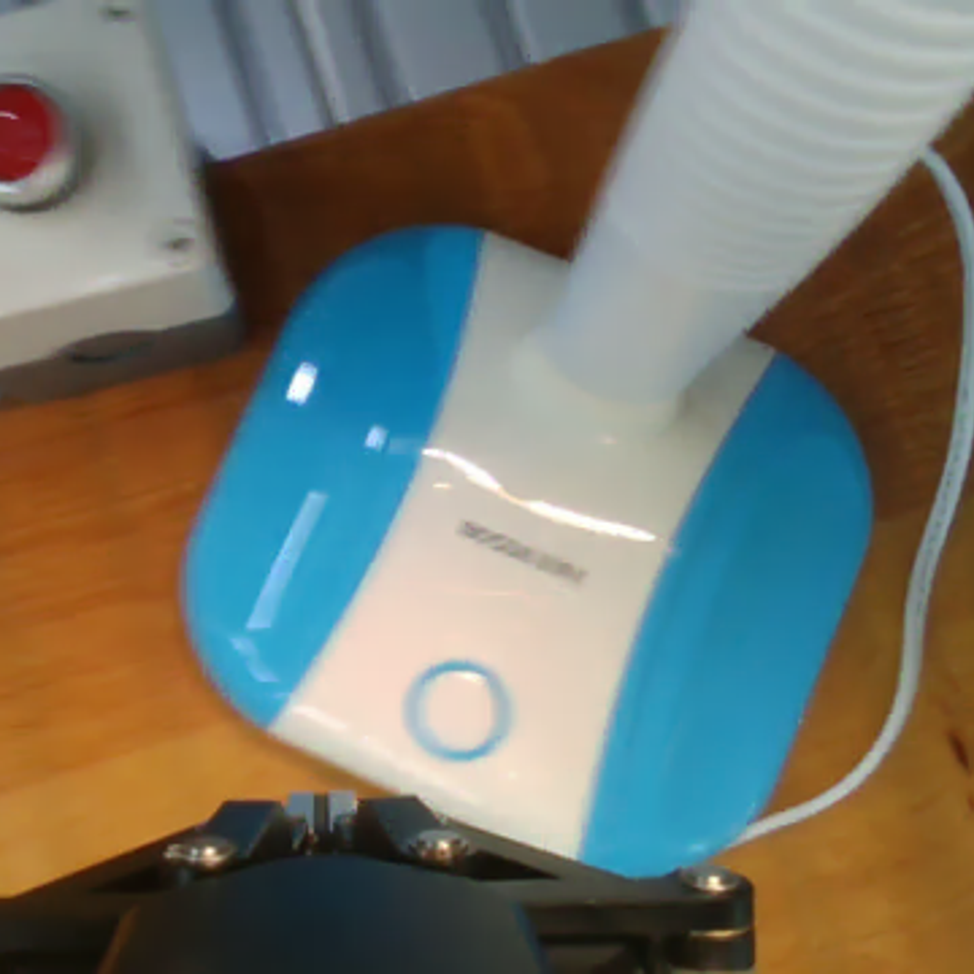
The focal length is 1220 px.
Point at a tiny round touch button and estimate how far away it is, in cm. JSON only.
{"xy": [458, 704], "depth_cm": 35.3}
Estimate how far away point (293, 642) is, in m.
0.357
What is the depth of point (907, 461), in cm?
41.1
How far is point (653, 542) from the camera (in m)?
0.356
